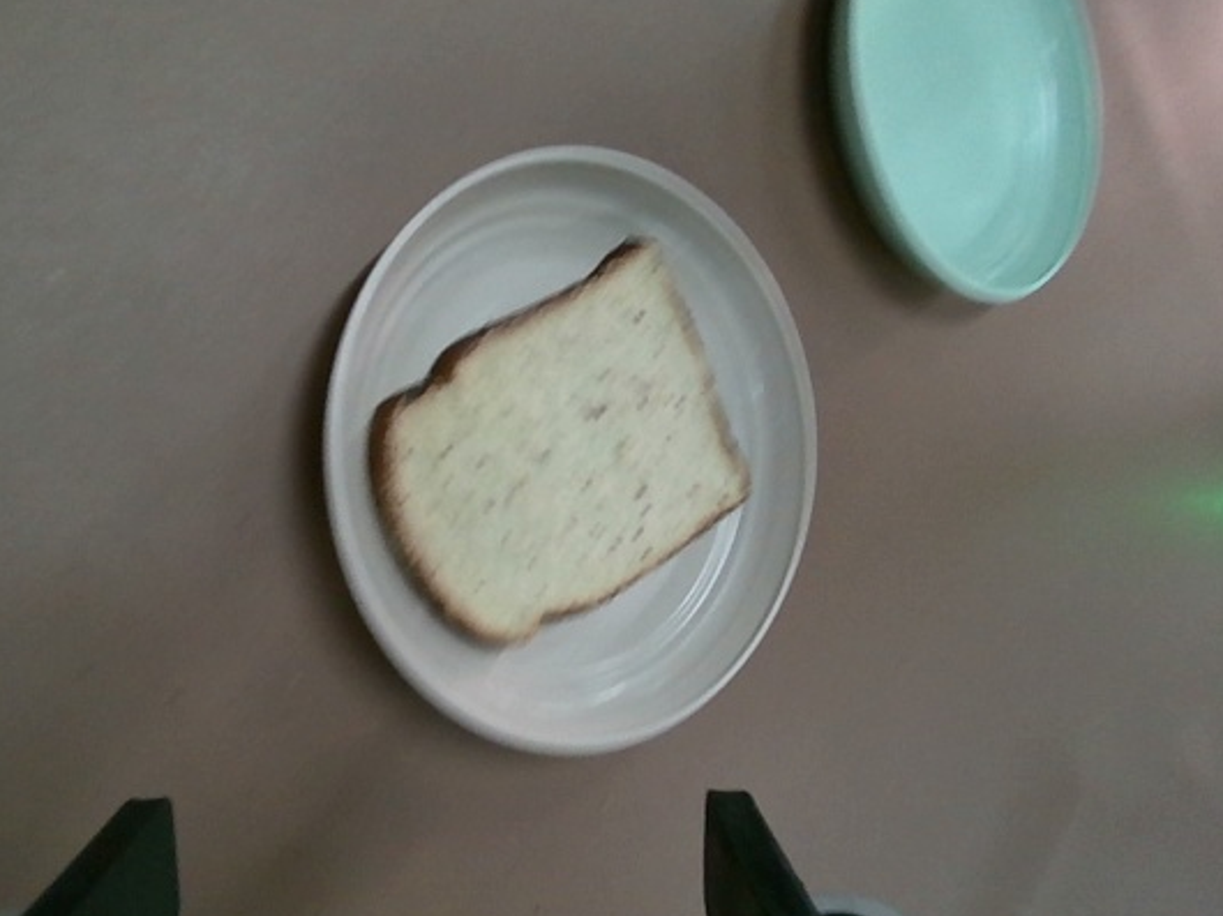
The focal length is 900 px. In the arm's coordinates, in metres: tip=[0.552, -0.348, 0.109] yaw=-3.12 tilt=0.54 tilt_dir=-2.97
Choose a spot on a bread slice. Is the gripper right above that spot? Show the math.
Bread slice: at (559, 455)
Where the gripper would land: (268, 683)
Offset right in the image ≈ 0.095 m
Offset up in the image ≈ 0.067 m
Image right, in the arm's axes = (cos(yaw), sin(yaw)) = (cos(-3.12), sin(-3.12)) = (-1.000, -0.022)
Image up, in the arm's axes = (-sin(yaw), cos(yaw)) = (0.022, -1.000)
Move = offset right × image right + offset up × image up = 0.095 × (-1.000, -0.022) + 0.067 × (0.022, -1.000) = (-0.094, -0.069) m
New position = tip + move = (0.552, -0.348) + (-0.094, -0.069) = (0.458, -0.417) m
Distance to move = √((-0.094)² + (-0.069)²) = 0.117 m
Lined up (within 0.02 m)? 0.117 ≥ 0.02, so no
